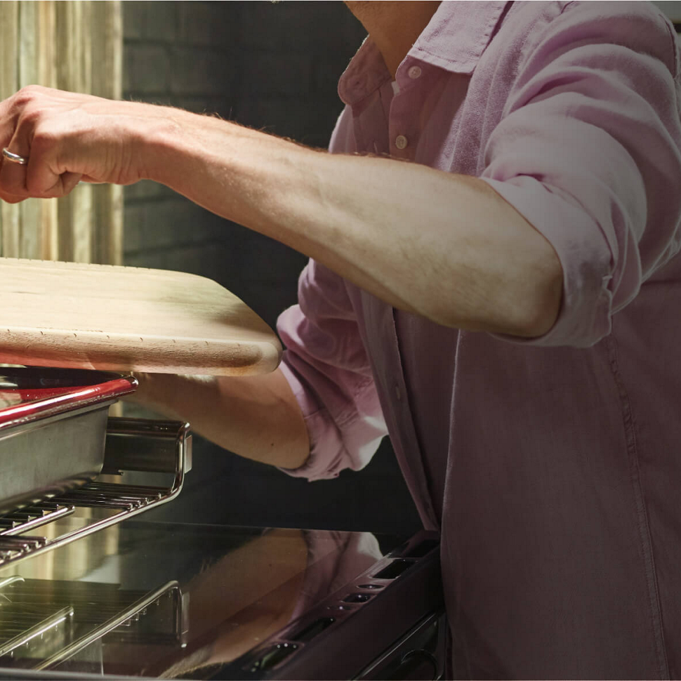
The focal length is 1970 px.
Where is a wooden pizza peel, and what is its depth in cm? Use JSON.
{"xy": [29, 307], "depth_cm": 140.8}
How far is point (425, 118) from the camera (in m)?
1.488
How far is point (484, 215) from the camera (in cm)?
115.6
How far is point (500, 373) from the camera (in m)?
1.385
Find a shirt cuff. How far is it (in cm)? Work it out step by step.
Pixel: (573, 259)
Endpoints: (538, 180), (594, 343)
Size in pixels = √((594 - 538)² + (343 - 180)²) = 172 px
Physical size ≈ 10.1 cm
Distance = focal length · physical size / size in pixels = 1970 · 10.1 / 172 = 115.7 cm
